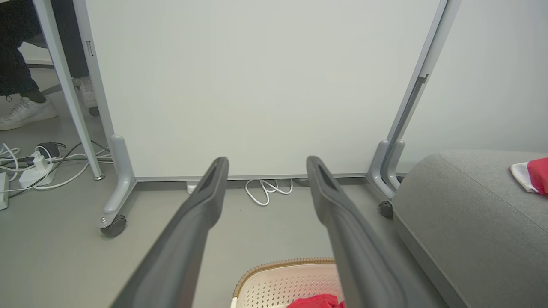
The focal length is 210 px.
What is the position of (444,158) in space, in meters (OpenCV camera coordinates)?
(0.456, 0.031, 0.547)

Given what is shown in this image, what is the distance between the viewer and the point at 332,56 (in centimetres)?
63.1

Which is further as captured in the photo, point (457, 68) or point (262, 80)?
point (457, 68)

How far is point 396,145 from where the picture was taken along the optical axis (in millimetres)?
844

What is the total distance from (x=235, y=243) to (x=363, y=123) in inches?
23.77

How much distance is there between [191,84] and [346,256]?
64.3cm

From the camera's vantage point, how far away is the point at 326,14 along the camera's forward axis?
1.874 ft

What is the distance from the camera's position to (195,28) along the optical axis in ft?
1.768

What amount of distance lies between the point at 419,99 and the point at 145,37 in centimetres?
90.5

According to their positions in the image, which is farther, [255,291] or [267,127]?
[267,127]

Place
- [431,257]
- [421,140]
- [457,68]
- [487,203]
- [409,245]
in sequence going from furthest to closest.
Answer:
[421,140], [457,68], [409,245], [431,257], [487,203]

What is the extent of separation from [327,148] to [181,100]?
532 mm

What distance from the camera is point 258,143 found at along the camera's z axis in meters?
0.741

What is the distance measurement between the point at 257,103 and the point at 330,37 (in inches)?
11.38

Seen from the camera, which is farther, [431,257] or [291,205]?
[291,205]

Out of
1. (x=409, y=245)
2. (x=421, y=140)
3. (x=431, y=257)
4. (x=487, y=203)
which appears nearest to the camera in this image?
(x=487, y=203)

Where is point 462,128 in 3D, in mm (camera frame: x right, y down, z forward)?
(789, -80, 851)

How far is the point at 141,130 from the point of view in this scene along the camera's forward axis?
0.649m

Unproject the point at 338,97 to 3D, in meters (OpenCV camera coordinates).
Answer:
(0.214, -0.168, 0.700)

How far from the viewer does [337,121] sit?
0.748 meters

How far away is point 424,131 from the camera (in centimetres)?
83.9

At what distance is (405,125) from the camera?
0.803 m

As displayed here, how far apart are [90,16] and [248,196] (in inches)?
27.68
